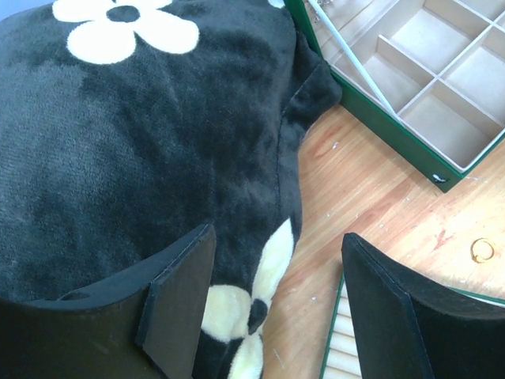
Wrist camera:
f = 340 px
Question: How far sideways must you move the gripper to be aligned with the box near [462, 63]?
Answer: 19.8 cm right

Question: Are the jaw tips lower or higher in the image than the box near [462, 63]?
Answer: lower

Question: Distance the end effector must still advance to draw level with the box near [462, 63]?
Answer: 27.2 cm

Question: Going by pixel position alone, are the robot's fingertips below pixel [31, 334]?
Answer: no

